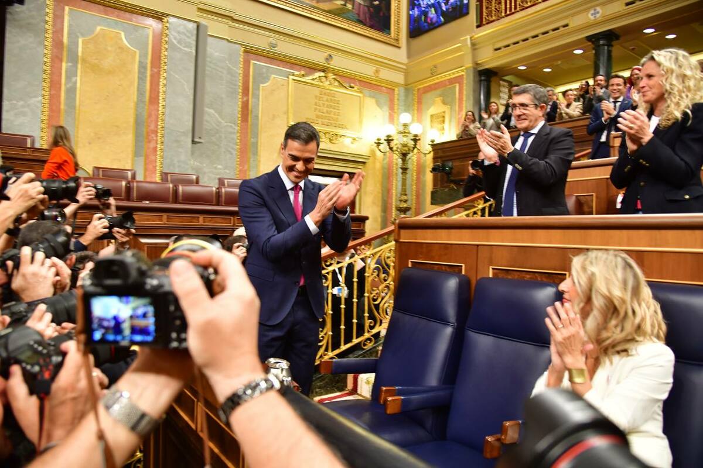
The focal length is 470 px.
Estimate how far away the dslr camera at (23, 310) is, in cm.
94.5
